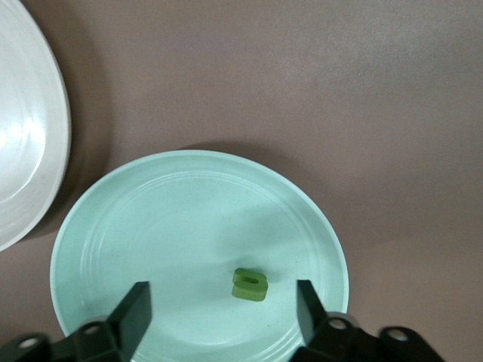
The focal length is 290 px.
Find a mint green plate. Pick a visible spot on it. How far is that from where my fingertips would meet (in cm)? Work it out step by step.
Where the fingertips would meet: at (223, 288), depth ≈ 16.4 cm
Mint green plate: at (136, 227), depth ≈ 20.7 cm
Forward = object depth - fingertip depth = 20.7 - 16.4 = 4.3 cm
Right of the fingertips ≈ -6.5 cm
Down from the fingertips ≈ -2.8 cm
Total distance = sqrt(forward^2 + right^2 + down^2) = sqrt(4.3^2 + (-6.5)^2 + (-2.8)^2) = 8.3 cm
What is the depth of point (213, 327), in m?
0.226
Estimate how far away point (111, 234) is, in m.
0.206
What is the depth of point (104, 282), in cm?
21.4
